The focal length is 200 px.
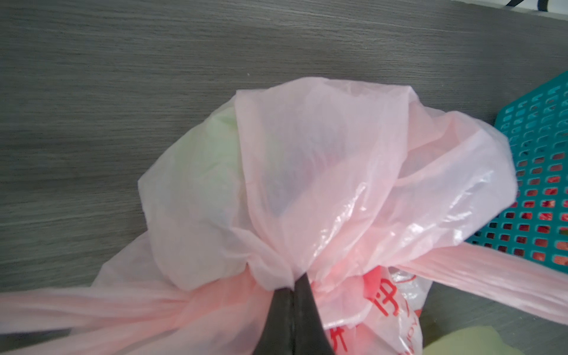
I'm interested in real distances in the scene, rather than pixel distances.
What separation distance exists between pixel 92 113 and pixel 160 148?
0.173ft

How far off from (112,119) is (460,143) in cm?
22.7

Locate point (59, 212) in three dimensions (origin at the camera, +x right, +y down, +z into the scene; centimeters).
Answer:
(-16.4, 2.8, 14.3)

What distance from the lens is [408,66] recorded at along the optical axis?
23.2cm

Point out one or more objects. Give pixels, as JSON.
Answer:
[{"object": "pale green rounded form", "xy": [212, 147]}]

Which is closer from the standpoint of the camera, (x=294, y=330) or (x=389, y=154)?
(x=294, y=330)

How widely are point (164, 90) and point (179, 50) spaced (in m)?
0.037

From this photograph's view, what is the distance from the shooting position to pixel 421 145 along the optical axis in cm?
9.5

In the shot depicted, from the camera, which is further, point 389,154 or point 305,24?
point 305,24

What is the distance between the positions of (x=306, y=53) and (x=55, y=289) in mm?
268

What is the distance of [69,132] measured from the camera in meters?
0.147

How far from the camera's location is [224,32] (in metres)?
0.184

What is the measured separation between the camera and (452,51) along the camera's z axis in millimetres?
250

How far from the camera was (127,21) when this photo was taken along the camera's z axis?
164 mm

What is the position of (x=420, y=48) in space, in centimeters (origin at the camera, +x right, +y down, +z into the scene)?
(16.1, -14.0, 23.9)

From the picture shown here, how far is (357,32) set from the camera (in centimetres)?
22.0

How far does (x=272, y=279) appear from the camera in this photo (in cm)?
8.1

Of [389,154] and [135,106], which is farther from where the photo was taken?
[135,106]
